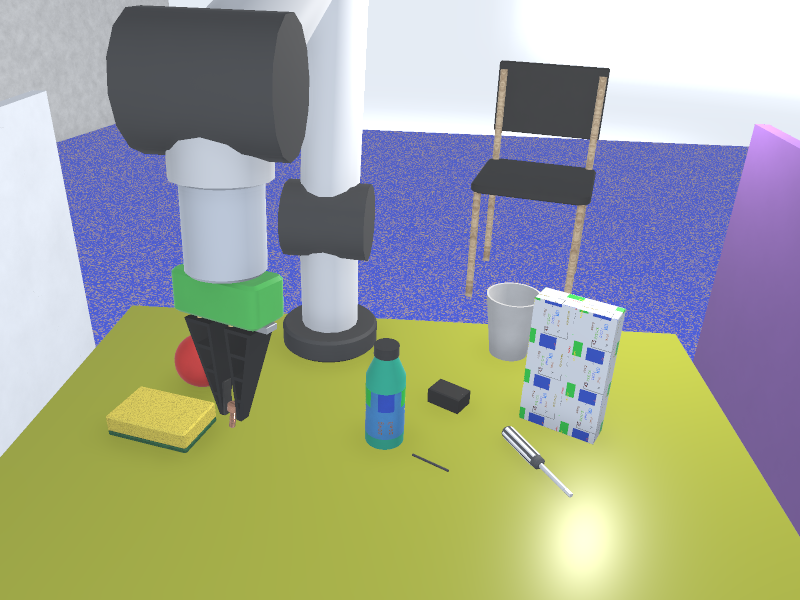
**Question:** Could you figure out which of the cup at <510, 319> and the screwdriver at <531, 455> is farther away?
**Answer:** cup

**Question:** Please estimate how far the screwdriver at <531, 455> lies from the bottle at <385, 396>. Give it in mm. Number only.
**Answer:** 186

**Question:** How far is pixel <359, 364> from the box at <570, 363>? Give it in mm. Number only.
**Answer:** 318

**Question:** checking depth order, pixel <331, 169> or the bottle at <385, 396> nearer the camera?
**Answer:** bottle at <385, 396>

